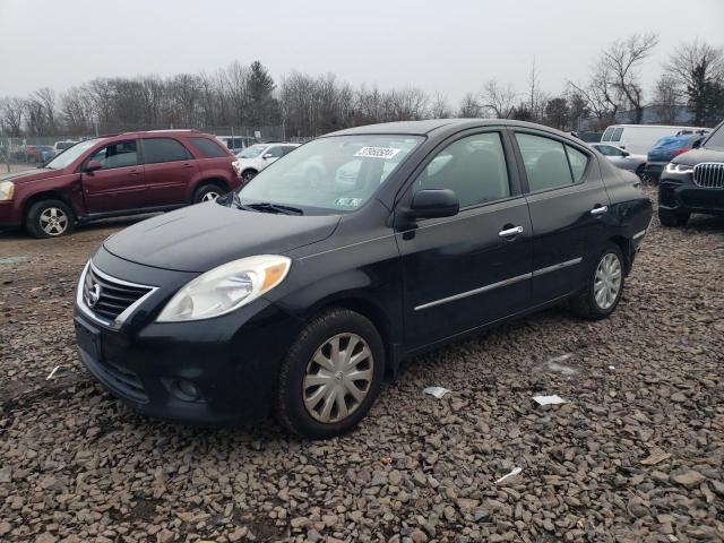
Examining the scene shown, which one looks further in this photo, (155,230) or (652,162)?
(652,162)

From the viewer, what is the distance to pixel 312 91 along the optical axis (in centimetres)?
6347

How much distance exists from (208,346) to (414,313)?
1.23 m

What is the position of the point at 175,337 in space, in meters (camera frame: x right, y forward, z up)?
(-0.86, 2.64, -0.30)

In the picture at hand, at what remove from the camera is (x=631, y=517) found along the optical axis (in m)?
2.49

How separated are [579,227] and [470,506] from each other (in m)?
2.54

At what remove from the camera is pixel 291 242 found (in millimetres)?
2955

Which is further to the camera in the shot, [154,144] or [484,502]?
[154,144]

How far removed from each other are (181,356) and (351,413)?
97cm

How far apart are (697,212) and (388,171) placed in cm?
681

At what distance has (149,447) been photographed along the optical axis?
302 centimetres

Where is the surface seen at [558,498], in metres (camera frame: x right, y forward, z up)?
(0.89, 2.61, -1.03)

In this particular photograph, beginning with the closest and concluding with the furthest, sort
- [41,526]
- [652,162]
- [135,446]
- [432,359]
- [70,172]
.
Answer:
[41,526] < [135,446] < [432,359] < [70,172] < [652,162]

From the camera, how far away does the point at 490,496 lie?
2631 mm

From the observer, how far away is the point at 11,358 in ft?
13.5

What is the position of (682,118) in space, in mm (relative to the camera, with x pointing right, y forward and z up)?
(31406, 56312, 15011)

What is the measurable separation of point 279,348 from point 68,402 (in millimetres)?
1620

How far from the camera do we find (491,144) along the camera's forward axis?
3.96 meters

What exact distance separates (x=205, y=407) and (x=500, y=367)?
6.95 ft

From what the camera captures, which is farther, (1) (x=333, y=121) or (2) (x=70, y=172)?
(1) (x=333, y=121)

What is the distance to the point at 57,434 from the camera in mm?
3145

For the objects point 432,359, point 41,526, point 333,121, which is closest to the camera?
point 41,526

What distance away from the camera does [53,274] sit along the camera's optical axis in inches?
264
